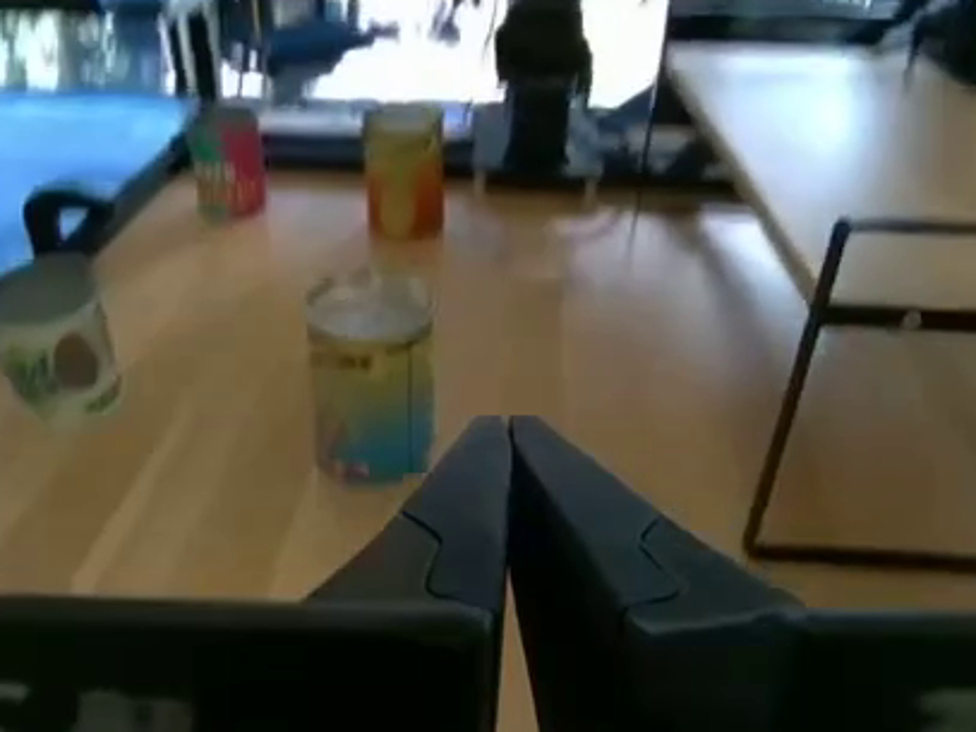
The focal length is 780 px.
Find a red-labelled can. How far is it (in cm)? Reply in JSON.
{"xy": [221, 133], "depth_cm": 66.9}
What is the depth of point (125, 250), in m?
0.66
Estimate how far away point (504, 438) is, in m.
0.10
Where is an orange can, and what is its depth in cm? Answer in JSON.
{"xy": [404, 128], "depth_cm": 62.9}
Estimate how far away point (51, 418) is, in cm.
45.5
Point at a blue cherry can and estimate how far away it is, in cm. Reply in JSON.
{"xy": [365, 308], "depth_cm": 39.7}
